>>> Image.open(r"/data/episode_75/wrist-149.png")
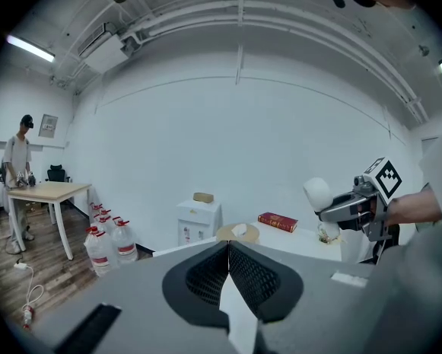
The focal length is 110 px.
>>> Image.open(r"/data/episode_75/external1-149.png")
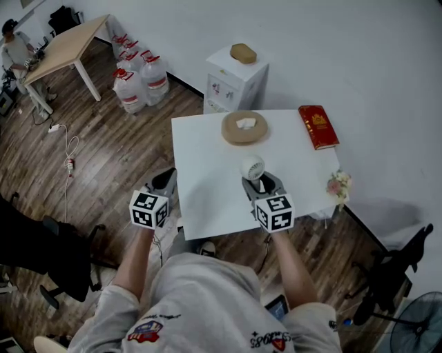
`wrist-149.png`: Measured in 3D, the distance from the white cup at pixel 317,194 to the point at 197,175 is 98.7 centimetres.
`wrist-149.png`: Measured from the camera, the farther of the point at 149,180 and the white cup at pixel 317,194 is the point at 149,180.
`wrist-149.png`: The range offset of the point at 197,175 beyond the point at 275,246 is 57.5 centimetres.
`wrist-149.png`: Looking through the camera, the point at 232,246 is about 9.1 centimetres away.
